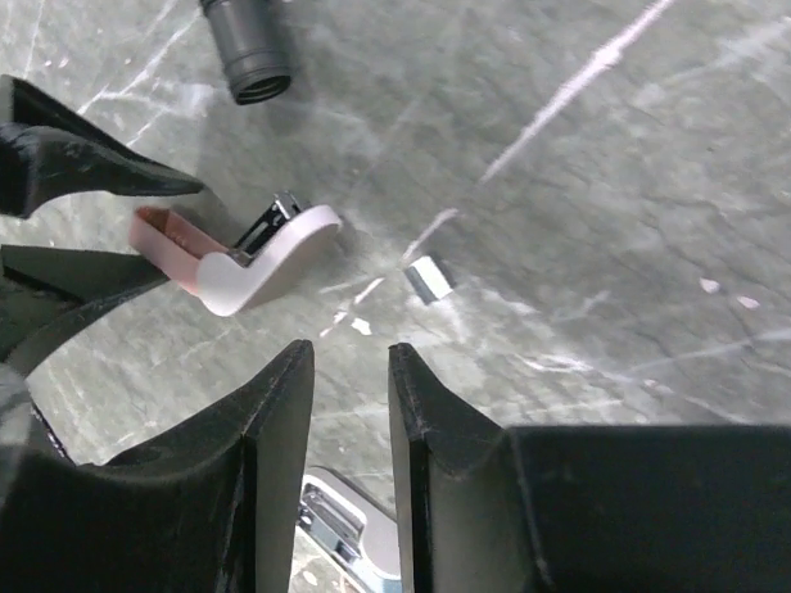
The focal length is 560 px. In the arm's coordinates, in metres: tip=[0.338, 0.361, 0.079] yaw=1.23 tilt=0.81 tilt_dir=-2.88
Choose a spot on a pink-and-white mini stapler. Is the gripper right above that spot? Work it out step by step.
Pink-and-white mini stapler: at (239, 275)
Where the gripper would land: (447, 298)
Gap right in the image ~ -0.076 m
Gap up in the image ~ 0.006 m
Image right, in the arm's axes = (cos(yaw), sin(yaw)) = (cos(1.23), sin(1.23)) = (0.334, 0.942)
Image up, in the arm's axes = (-sin(yaw), cos(yaw)) = (-0.942, 0.334)
Move = gap right * image right + gap up * image up = -0.076 * (0.334, 0.942) + 0.006 * (-0.942, 0.334) = (-0.031, -0.070) m
Target = tip + move = (0.338, 0.361) + (-0.031, -0.070) = (0.307, 0.291) m
Length of the move = sqrt((-0.031)**2 + (-0.070)**2) = 0.077 m
Lined up (within 0.02 m)? 0.077 >= 0.02, so no
